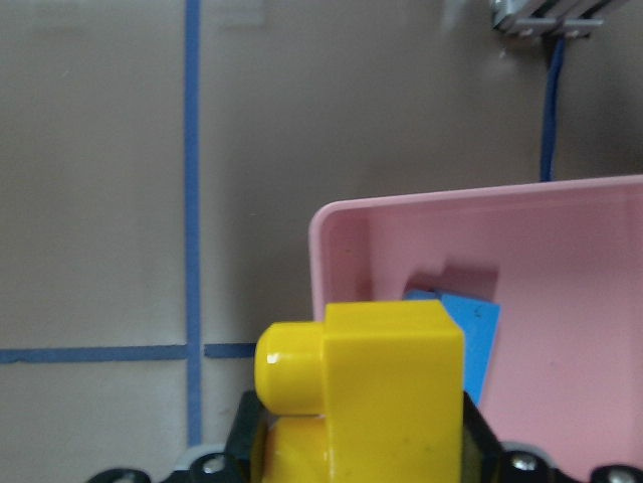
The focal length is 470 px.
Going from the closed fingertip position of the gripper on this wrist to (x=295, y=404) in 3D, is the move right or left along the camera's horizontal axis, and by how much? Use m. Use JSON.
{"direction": "left", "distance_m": 0.021}

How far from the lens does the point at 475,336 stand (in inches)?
11.47

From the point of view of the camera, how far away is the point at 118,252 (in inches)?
12.70

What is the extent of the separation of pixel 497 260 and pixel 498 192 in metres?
0.119

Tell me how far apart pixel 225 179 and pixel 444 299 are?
0.166m

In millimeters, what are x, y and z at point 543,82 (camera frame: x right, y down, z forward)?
(152, -112, 322)

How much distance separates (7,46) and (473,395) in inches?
15.18

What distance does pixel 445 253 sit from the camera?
0.324 meters

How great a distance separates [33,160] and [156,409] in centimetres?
19.1

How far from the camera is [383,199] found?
0.221m

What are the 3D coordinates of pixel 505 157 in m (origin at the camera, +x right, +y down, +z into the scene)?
(0.126, -0.060, 0.324)

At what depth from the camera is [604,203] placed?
0.325m

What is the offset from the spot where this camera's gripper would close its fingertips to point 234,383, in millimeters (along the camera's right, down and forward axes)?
(-76, 41, 168)

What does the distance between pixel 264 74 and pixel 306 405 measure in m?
0.247

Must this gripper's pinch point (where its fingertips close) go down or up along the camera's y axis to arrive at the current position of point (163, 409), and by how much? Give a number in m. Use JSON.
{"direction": "down", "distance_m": 0.059}

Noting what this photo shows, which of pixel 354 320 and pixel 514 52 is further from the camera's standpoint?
pixel 514 52

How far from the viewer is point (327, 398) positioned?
5.12 inches

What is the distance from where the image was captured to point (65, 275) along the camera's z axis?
323mm

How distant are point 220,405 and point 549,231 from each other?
0.260m

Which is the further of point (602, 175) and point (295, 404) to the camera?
point (602, 175)

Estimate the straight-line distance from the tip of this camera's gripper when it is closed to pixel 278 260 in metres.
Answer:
0.177

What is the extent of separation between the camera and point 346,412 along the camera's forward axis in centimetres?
12.9

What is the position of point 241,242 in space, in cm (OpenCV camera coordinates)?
(-5.7, -0.1, 32.4)

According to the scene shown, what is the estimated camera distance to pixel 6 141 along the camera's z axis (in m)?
0.317
